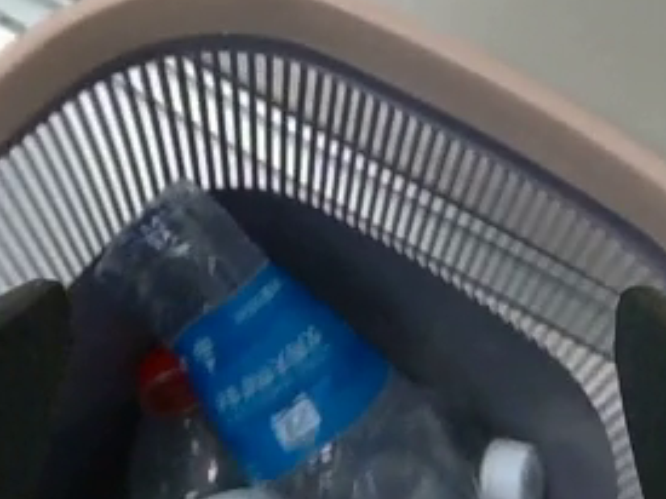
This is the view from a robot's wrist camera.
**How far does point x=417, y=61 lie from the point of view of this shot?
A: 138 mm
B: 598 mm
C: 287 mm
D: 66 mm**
C

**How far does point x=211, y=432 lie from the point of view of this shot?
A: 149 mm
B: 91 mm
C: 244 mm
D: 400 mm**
D

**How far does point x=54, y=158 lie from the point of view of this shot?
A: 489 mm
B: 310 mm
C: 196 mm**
B

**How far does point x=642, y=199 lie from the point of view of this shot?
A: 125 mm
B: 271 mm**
B

